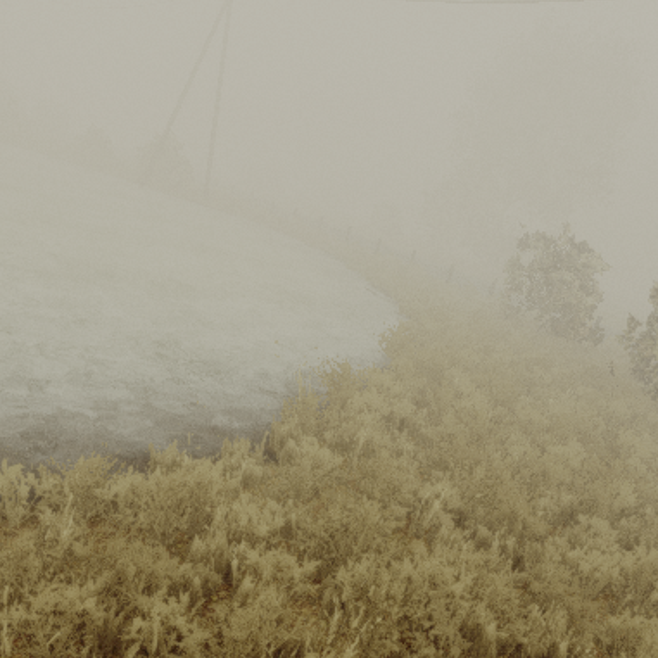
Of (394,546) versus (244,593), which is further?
(394,546)

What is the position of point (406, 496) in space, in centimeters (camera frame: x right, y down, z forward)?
(74, 157, 499)

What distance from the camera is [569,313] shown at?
17719 mm

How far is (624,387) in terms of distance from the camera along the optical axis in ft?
39.9

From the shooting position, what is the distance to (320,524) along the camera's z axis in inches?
163

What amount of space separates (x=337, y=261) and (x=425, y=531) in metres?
21.0

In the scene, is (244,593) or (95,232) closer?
(244,593)

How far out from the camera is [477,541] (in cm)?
512

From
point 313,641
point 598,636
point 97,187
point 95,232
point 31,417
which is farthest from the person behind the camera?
point 97,187

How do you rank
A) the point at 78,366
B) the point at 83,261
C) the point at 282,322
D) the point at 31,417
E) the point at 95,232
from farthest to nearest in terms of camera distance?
1. the point at 95,232
2. the point at 83,261
3. the point at 282,322
4. the point at 78,366
5. the point at 31,417

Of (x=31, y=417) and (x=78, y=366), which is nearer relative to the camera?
(x=31, y=417)

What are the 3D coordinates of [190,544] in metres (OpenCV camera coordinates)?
(-1.06, 1.69, 4.27)

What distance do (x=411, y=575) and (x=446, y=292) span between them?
1808 centimetres

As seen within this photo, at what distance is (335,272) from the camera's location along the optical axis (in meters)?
22.6

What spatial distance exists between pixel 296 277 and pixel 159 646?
54.2 ft

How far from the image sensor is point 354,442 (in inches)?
254

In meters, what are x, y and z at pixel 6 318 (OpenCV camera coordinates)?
(-4.66, -0.09, 8.68)

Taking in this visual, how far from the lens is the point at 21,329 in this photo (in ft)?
27.6
